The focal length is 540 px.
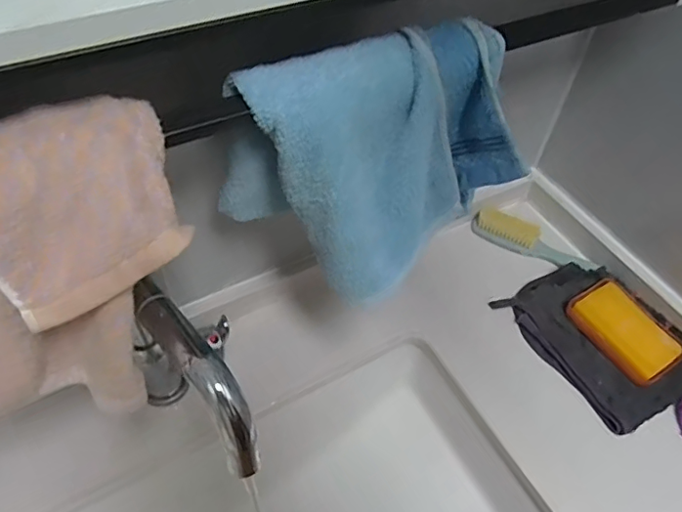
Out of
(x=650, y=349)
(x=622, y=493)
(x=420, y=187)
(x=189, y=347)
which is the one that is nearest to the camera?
(x=189, y=347)

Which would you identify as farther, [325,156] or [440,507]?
[440,507]

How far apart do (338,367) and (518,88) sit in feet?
1.386

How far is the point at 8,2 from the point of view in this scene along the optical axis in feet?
0.831

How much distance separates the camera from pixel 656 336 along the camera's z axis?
23.50 inches

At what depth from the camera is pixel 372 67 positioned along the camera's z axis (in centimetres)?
33.6

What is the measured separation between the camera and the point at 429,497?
595 millimetres

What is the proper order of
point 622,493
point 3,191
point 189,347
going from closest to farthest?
point 3,191
point 189,347
point 622,493

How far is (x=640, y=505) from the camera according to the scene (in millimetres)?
674

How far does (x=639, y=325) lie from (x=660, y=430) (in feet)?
0.510

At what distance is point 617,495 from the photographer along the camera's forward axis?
0.693 meters

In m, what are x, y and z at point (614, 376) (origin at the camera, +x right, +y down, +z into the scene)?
(0.292, 0.129, 0.580)

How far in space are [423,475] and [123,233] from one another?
1.508 ft

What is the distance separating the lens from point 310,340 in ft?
2.061

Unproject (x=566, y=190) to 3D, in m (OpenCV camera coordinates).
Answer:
(0.293, -0.086, 0.706)

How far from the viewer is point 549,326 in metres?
0.618

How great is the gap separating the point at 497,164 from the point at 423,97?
0.289 feet

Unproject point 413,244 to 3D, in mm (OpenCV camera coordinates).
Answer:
(59, -9, 436)

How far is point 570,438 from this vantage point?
72.3 cm

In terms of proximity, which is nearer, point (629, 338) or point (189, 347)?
point (189, 347)

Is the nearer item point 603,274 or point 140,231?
point 140,231

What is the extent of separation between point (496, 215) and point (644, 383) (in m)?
0.258

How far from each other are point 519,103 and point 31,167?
0.611 meters
